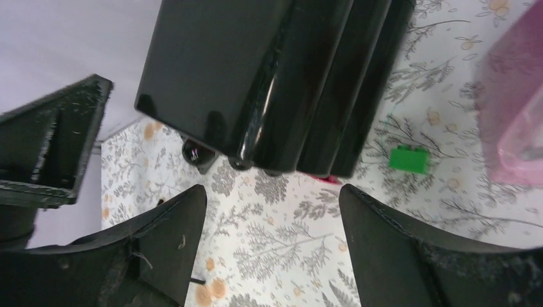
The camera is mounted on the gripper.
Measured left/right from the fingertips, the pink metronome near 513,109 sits 14.5 cm right.
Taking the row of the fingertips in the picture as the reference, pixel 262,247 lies below it.
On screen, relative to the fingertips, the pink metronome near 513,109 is higher.
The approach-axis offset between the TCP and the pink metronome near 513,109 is 4.6 cm.
